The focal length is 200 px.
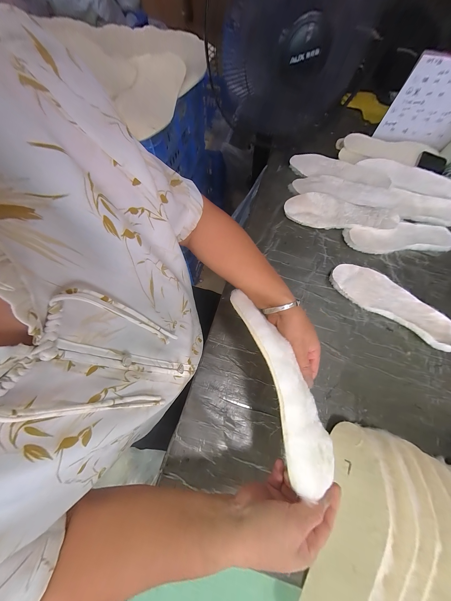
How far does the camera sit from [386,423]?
14.62 inches

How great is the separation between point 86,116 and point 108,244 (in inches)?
4.16

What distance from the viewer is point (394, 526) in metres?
0.262

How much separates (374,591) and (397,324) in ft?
1.355

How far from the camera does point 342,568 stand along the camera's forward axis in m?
0.266

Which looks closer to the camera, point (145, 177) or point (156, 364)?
point (145, 177)

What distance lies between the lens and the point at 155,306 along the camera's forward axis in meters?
0.245

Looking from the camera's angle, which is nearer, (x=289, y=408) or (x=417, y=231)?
(x=289, y=408)

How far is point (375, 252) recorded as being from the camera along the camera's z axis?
1.649 ft

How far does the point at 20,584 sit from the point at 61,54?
0.432 m

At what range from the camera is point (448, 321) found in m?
0.428

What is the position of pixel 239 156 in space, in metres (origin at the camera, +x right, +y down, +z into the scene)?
(0.061, -0.611, 0.850)

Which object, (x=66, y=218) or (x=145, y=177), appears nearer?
(x=66, y=218)

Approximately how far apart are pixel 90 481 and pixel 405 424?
0.512m

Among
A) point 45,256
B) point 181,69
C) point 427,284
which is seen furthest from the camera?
point 181,69

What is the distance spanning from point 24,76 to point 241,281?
0.277 m

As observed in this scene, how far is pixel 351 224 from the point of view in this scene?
51.0cm

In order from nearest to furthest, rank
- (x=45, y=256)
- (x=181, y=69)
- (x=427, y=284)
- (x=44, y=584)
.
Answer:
1. (x=45, y=256)
2. (x=44, y=584)
3. (x=427, y=284)
4. (x=181, y=69)

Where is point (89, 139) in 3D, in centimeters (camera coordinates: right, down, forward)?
(-12.1, -14.2, 17.7)

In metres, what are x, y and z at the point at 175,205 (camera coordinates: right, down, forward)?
(-0.065, -0.123, 0.259)

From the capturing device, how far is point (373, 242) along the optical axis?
0.502m

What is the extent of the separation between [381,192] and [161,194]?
605 millimetres

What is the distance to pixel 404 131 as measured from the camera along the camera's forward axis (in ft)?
1.979
